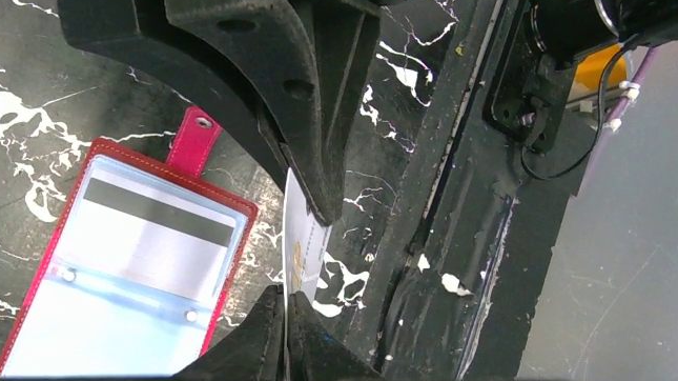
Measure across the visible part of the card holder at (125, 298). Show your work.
Actual size: about 10.3 cm
Opposite edges: (45, 254), (214, 327)
Apparent size = sqrt((214 - 45)^2 + (327 - 254)^2) = 184 px
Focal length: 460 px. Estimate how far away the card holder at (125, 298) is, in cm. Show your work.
Distance = focal length * actual size / apparent size = 460 * 10.3 / 184 = 25.8 cm
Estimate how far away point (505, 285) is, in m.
0.36
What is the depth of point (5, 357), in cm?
23.9
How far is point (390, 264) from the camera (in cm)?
32.9
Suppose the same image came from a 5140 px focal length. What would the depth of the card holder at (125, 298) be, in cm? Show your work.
Distance = focal length * actual size / apparent size = 5140 * 10.3 / 184 = 287.7 cm
